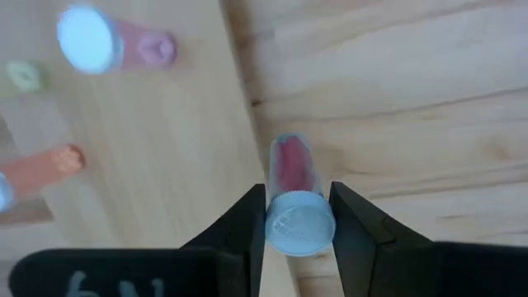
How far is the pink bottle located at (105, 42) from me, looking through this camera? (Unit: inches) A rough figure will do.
4 inches
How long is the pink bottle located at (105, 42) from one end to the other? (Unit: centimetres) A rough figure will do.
6 centimetres
